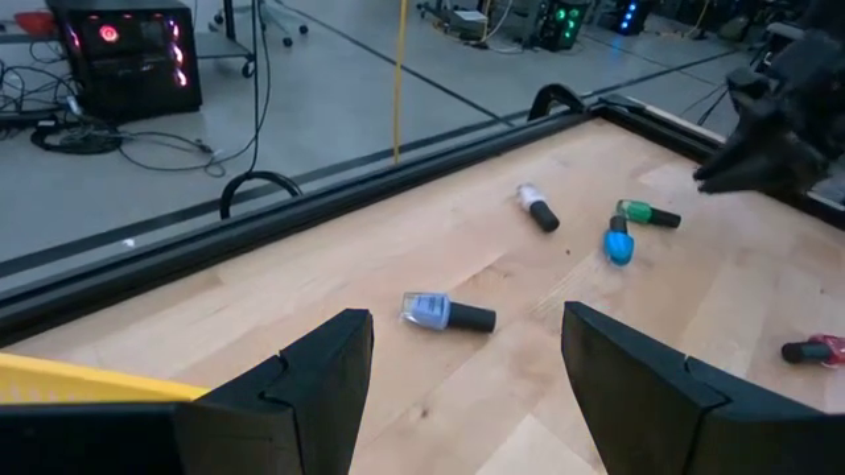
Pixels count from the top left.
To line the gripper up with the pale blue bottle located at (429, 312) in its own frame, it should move 8 mm left and 83 mm down.
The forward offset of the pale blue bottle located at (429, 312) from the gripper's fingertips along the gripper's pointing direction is 151 mm.
